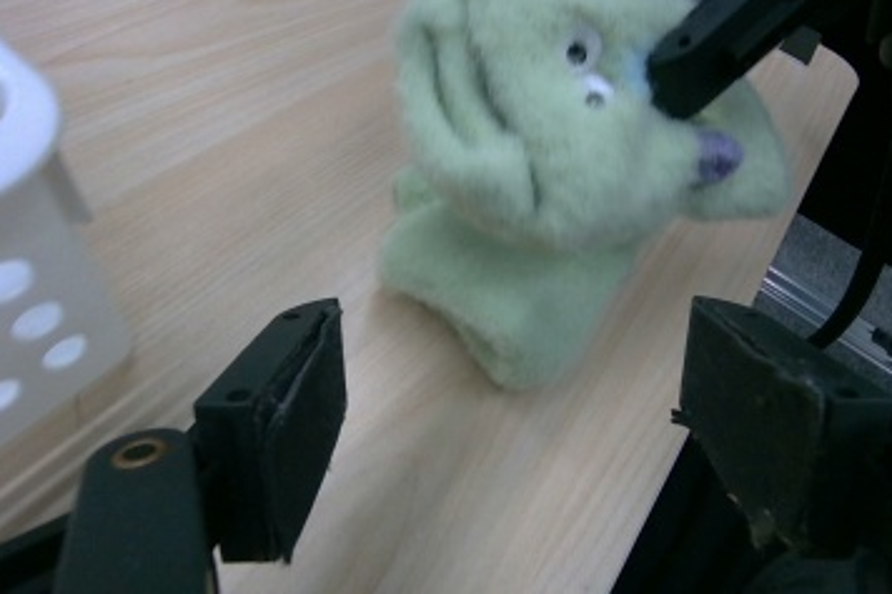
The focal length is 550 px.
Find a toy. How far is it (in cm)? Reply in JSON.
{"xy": [557, 171], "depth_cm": 11.8}
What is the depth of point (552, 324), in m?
0.156
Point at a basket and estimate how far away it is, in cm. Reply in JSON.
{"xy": [36, 337], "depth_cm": 11.2}
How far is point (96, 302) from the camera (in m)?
0.121
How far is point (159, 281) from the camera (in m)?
0.162
